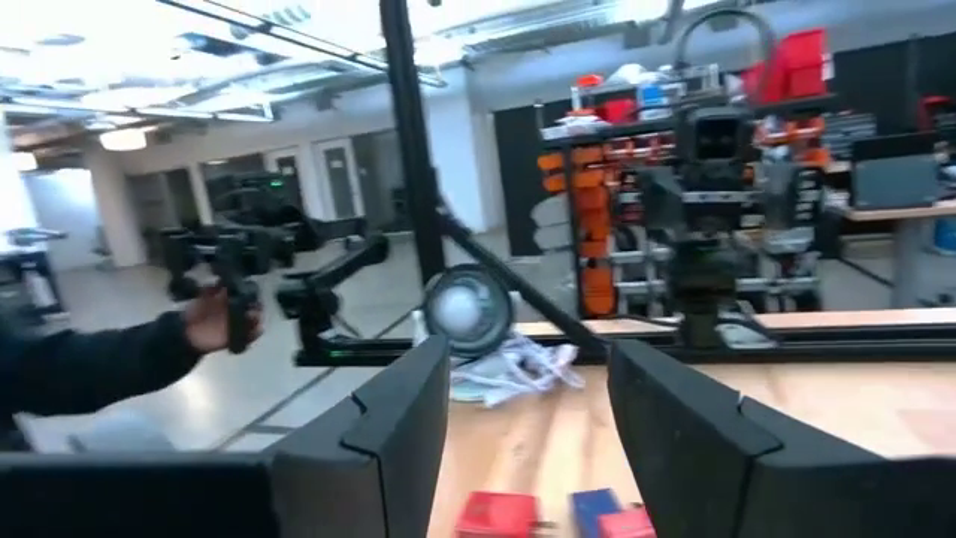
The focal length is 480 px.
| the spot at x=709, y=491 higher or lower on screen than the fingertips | lower |
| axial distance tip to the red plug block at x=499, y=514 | 0.185 meters |
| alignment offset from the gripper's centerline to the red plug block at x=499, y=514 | 0.005 meters to the right / 0.252 meters down |
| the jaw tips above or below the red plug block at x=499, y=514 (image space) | above |
